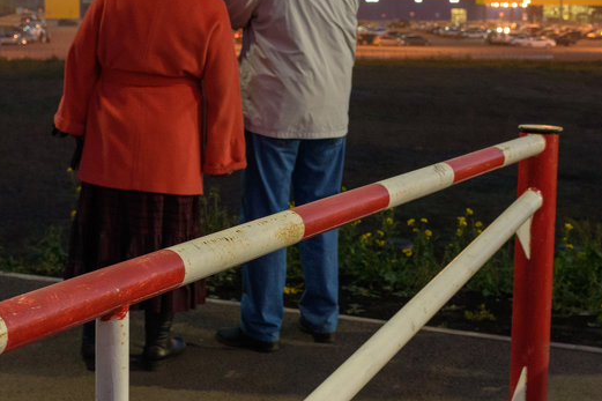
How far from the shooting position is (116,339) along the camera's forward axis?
6.63 feet

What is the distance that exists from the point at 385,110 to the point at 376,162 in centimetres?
965

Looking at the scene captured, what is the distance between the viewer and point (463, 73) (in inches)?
1676

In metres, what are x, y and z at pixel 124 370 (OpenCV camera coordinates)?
(-0.28, 0.26, 2.03)

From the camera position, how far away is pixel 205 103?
5167 mm

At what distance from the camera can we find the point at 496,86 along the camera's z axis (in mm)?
36310

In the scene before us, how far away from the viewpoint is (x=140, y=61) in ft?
16.4

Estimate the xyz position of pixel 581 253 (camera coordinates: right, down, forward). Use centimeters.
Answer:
(165, 31, 762)

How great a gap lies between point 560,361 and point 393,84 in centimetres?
3106

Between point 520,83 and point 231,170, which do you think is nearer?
point 231,170

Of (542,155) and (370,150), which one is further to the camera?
(370,150)

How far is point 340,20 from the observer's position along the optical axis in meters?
5.72

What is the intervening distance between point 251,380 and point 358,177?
10.9 metres

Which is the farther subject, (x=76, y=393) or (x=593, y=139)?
(x=593, y=139)

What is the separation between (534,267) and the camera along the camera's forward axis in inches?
164

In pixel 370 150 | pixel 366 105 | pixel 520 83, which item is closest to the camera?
pixel 370 150

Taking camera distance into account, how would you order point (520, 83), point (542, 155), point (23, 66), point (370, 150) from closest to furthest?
point (542, 155) → point (370, 150) → point (520, 83) → point (23, 66)

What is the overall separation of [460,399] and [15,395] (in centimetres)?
168

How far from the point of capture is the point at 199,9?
16.5 ft

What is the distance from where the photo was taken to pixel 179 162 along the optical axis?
5.07 m

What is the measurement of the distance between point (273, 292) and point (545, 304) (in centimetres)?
159

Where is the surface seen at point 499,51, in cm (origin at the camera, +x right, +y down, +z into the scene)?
(1063, -797, 6916)

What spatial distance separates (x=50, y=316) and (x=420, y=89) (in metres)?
32.8
